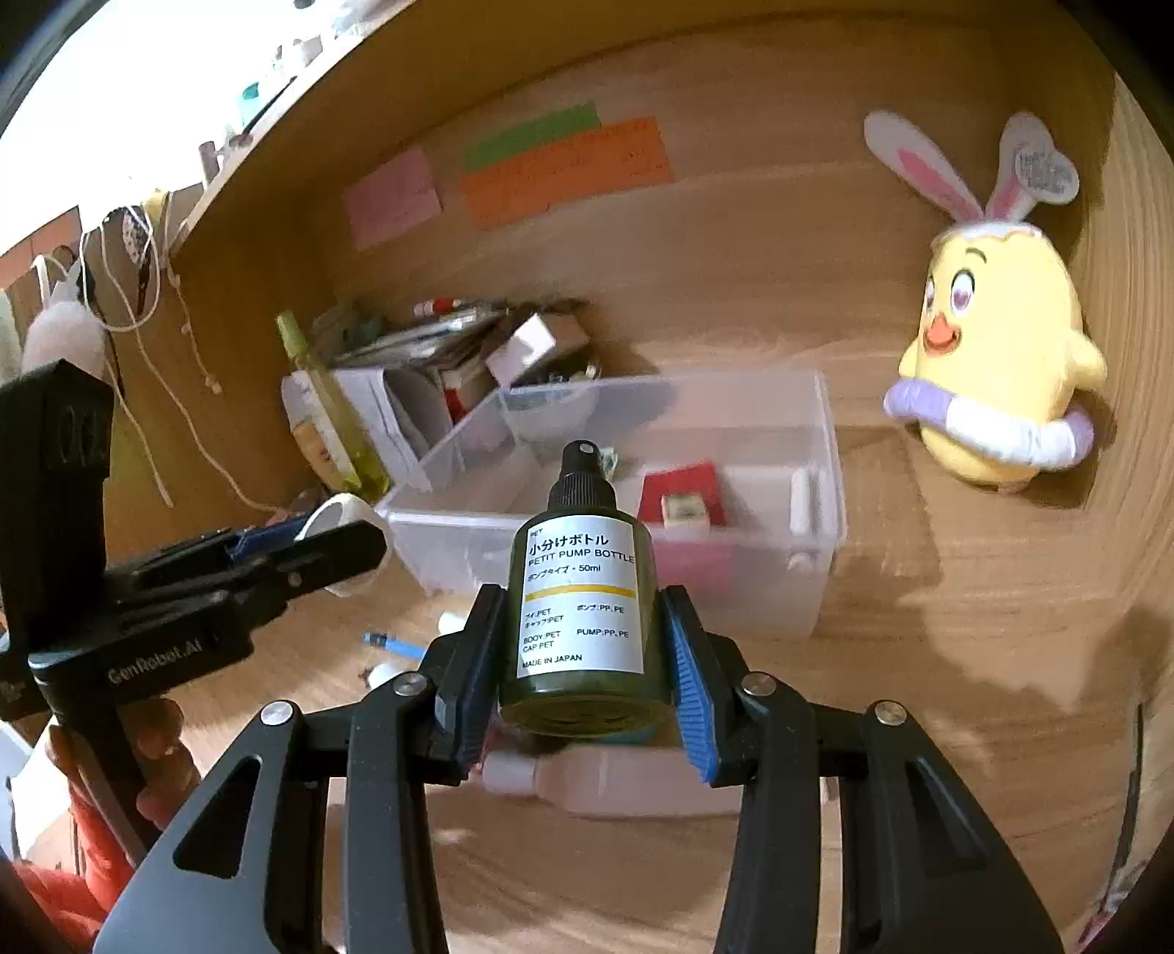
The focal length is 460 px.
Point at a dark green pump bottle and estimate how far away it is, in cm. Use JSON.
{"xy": [585, 654], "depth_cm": 9.0}
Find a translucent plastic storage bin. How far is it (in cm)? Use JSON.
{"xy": [756, 574], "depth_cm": 18.2}
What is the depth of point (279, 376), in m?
0.47
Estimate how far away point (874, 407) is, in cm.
33.7
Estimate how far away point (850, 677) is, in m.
0.17
